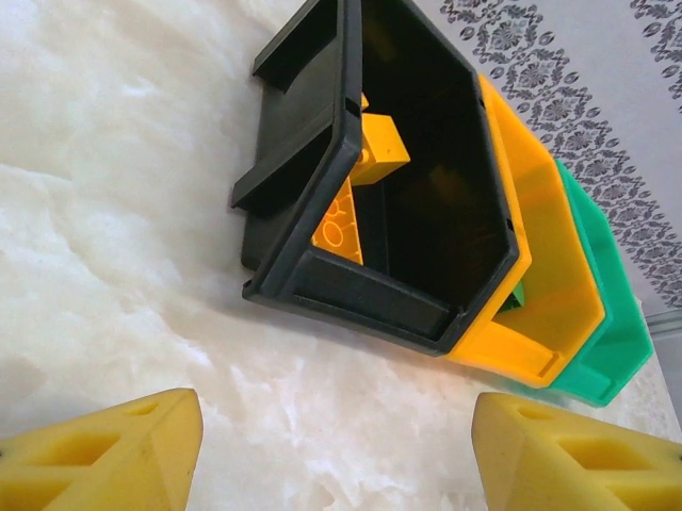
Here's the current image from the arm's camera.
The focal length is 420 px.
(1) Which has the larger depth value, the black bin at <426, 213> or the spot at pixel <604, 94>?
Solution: The spot at pixel <604, 94> lies farther out.
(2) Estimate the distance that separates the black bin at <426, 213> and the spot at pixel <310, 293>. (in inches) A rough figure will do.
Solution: Somewhere around 5 inches.
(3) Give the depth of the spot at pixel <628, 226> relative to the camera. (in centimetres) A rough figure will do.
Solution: Depth: 64 centimetres.
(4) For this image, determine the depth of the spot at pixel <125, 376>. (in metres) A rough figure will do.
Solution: 0.14 metres from the camera.
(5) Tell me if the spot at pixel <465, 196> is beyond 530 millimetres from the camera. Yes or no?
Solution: no
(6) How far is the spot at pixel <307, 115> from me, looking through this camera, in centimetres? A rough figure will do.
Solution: 18 centimetres, roughly.
